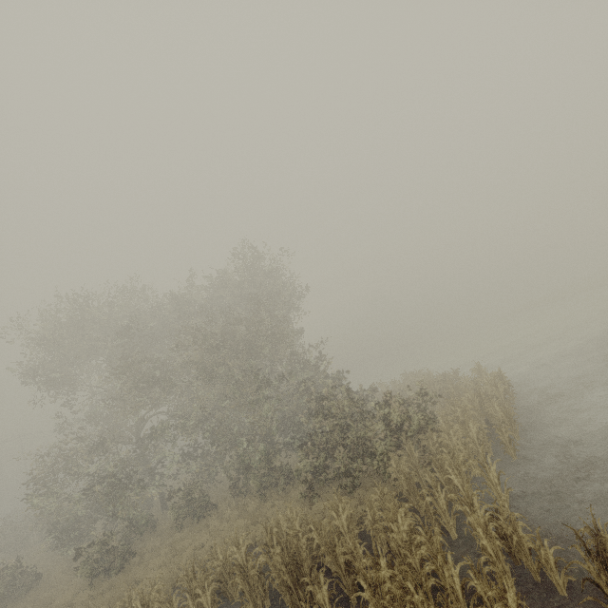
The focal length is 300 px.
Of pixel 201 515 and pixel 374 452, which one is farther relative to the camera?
pixel 201 515

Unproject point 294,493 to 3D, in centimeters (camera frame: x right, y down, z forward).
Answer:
(-47, 980, 1573)

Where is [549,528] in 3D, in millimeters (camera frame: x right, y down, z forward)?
(6551, 5993, 8109)

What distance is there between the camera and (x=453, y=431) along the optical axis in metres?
12.7

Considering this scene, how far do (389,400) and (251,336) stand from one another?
896cm

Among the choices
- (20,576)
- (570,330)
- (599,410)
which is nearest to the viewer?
(599,410)

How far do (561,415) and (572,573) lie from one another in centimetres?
902

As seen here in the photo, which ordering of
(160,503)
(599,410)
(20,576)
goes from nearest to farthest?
(599,410)
(20,576)
(160,503)

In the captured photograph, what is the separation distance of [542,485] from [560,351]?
18.1 metres

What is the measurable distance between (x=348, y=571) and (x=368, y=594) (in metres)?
2.78

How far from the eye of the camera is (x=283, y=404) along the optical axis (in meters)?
19.6

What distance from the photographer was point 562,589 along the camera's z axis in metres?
6.25

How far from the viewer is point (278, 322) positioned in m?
22.4

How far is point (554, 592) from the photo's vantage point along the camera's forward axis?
6.49 metres

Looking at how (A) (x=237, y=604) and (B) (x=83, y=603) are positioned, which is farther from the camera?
(B) (x=83, y=603)

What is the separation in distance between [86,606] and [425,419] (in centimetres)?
1710

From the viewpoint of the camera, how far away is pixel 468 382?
19.5 m

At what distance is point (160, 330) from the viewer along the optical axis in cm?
2266

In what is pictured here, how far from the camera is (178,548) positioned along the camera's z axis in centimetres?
1491

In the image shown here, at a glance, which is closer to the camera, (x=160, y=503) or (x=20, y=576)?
(x=20, y=576)

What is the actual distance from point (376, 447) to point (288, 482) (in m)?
6.78

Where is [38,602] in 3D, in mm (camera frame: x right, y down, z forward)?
(-13231, 14888, 15148)
